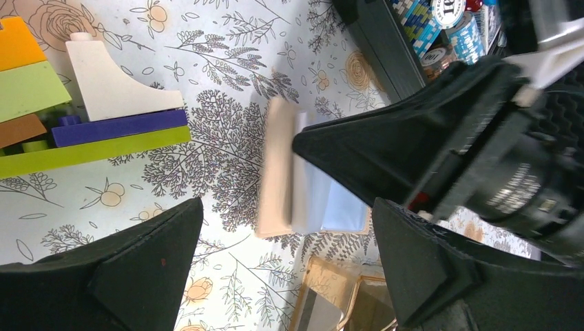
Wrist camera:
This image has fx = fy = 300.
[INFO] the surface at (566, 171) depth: 0.16 m
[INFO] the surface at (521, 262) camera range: 0.07 m
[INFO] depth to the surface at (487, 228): 0.54 m
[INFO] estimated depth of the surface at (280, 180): 0.23 m
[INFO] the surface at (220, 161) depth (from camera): 0.22 m
